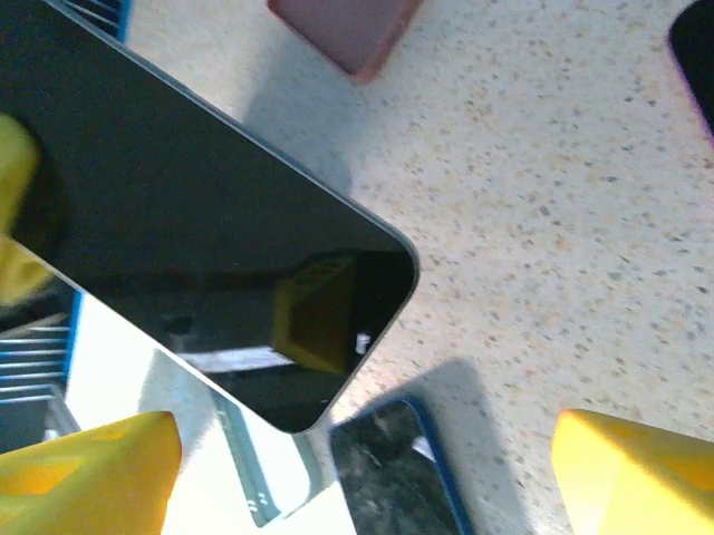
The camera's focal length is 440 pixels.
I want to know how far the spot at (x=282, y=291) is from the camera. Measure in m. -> 0.118
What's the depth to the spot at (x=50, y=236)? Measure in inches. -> 5.3
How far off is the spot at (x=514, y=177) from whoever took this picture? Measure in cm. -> 20.2
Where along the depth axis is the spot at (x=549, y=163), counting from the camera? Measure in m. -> 0.192
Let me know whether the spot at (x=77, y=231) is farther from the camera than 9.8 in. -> No.
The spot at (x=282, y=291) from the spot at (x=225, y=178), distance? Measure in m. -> 0.034
